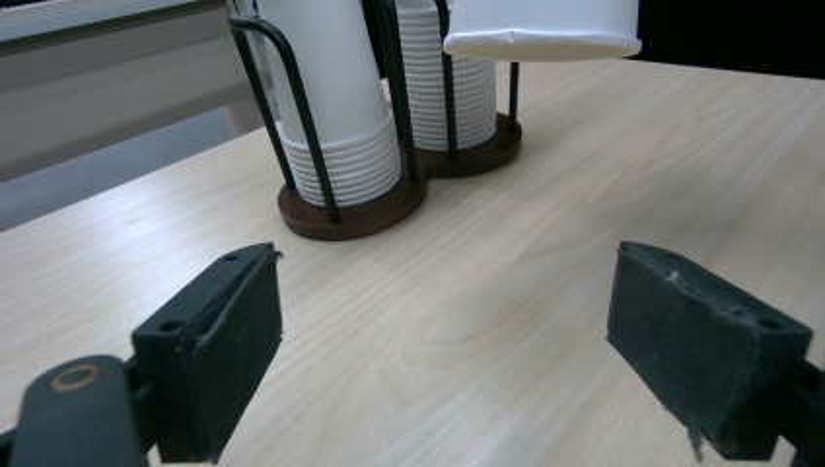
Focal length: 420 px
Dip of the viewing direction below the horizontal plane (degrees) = 36
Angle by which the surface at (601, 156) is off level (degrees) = 0
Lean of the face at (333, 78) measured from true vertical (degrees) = 7
